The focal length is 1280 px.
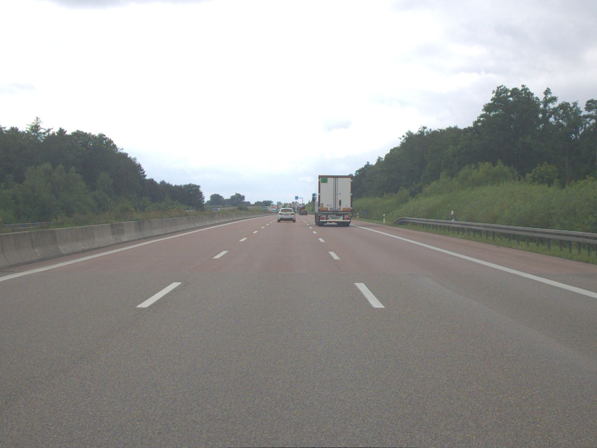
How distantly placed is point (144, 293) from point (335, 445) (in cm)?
1398

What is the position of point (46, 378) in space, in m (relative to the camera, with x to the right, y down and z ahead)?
(-2.24, 1.36, 11.39)

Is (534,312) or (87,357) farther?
(534,312)

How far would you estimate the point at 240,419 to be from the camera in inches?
365

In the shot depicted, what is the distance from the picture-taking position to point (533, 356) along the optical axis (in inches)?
517

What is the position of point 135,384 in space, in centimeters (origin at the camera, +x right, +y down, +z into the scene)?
(-141, 138, 1106)

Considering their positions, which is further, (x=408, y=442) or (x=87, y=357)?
(x=87, y=357)

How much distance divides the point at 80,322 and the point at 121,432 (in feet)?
26.3

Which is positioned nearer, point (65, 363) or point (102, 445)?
point (102, 445)

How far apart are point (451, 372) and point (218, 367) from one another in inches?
85.9

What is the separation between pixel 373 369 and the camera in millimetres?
11997

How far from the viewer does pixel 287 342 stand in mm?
14281

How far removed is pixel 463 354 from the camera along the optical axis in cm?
1311

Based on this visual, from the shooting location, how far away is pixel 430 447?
8.11 metres

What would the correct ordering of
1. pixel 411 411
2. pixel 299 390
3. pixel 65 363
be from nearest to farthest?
pixel 411 411 < pixel 299 390 < pixel 65 363

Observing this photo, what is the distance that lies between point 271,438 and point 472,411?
185 centimetres

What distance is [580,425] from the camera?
905cm

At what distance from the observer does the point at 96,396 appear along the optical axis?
10338 mm

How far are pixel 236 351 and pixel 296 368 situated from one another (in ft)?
5.24

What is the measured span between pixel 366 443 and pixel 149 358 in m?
4.95

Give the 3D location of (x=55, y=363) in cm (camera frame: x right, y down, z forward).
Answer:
(-233, 133, 1232)

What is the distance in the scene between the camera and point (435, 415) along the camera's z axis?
946cm

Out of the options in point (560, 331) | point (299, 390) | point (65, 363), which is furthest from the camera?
point (560, 331)
